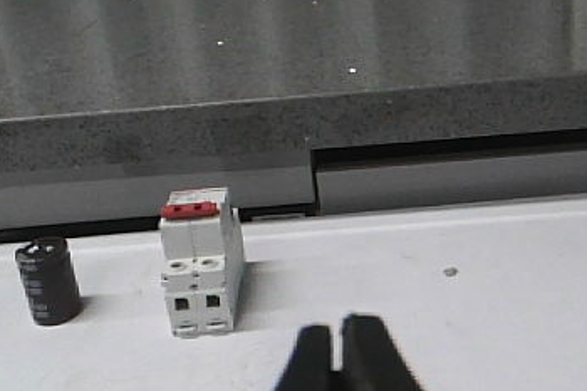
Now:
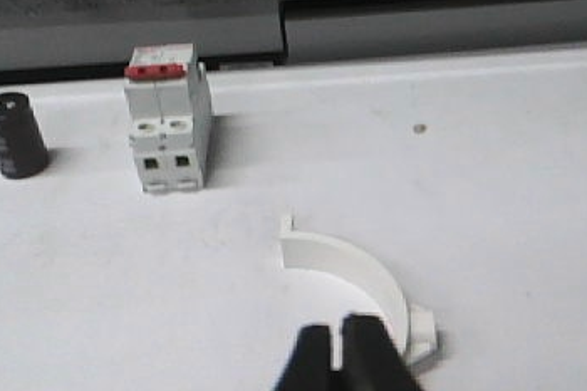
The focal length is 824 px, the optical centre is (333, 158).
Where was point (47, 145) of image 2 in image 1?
[82, 291]
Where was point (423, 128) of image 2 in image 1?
[454, 271]
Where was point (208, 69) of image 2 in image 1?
[242, 217]
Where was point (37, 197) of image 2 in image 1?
[68, 341]
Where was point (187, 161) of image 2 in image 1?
[217, 301]
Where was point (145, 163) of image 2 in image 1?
[175, 303]
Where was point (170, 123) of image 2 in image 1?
[202, 261]
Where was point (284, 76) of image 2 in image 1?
[315, 225]
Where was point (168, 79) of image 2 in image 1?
[202, 218]
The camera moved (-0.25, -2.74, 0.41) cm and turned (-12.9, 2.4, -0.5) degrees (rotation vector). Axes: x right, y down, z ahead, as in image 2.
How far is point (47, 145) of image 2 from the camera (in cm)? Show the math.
In image 1: (82, 291)
Lens distortion: small
With the camera's turn undone = (82, 291) rotated by (12.9, -2.4, 0.5) degrees = (46, 102)
Disparity in y = 102 - 145 = -43 px
Pixels from centre = 102 - 158 = -56 px
Depth = (focal length × move down - pixels from centre × move ahead) / disparity = (824 × (-2.74) - (-56) × 0.41) / (-43) = (-2257.76 - (-22.96)) / (-43) = -2234.8 / (-43) = 52.0 cm
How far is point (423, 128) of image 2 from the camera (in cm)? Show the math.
In image 1: (454, 271)
Lens distortion: small
With the camera's turn undone = (454, 271) rotated by (12.9, -2.4, 0.5) degrees = (418, 85)
Disparity in y = 85 - 128 = -43 px
Pixels from centre = 85 - 158 = -73 px
Depth = (focal length × move down - pixels from centre × move ahead) / disparity = (824 × (-2.74) - (-73) × 0.41) / (-43) = (-2257.76 - (-29.93)) / (-43) = -2227.83 / (-43) = 51.8 cm
